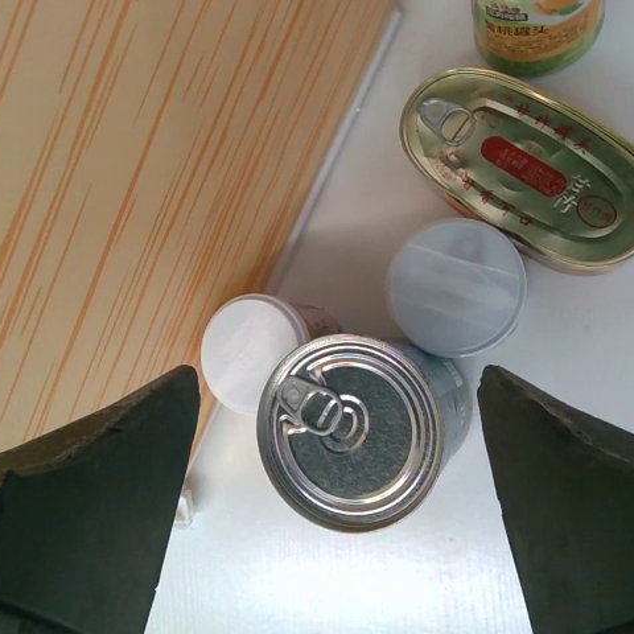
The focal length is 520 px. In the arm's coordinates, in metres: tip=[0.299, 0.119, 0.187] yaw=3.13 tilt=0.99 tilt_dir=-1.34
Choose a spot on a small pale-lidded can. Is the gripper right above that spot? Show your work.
Small pale-lidded can: pixel (363, 416)
Where the gripper would land: (396, 365)
Offset right in the picture: about -0.015 m
Offset up in the picture: about -0.022 m
Picture right, in the arm's axes = (cos(yaw), sin(yaw)) = (cos(3.13), sin(3.13)) = (-1.000, 0.012)
Picture up, in the arm's axes = (-sin(yaw), cos(yaw)) = (-0.012, -1.000)
Move = offset right * picture right + offset up * picture up = -0.015 * (-1.000, 0.012) + (-0.022) * (-0.012, -1.000) = (0.015, 0.022) m
New position = tip + move = (0.299, 0.119) + (0.015, 0.022) = (0.314, 0.141) m
Length of the move = sqrt(0.015^2 + 0.022^2) = 0.027 m
Lined up (within 0.02 m)? 0.027 >= 0.02, so no
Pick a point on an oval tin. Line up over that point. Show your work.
Oval tin: pixel (522, 164)
Where the gripper would land: (396, 365)
Offset right in the picture: about 0.052 m
Offset up in the picture: about 0.104 m
Picture right, in the arm's axes = (cos(yaw), sin(yaw)) = (cos(3.13), sin(3.13)) = (-1.000, 0.012)
Picture up, in the arm's axes = (-sin(yaw), cos(yaw)) = (-0.012, -1.000)
Move = offset right * picture right + offset up * picture up = 0.052 * (-1.000, 0.012) + 0.104 * (-0.012, -1.000) = (-0.053, -0.103) m
New position = tip + move = (0.299, 0.119) + (-0.053, -0.103) = (0.246, 0.016) m
Length of the move = sqrt((-0.053)^2 + (-0.103)^2) = 0.116 m
Lined up already (within 0.02 m)? 0.116 >= 0.02, so no
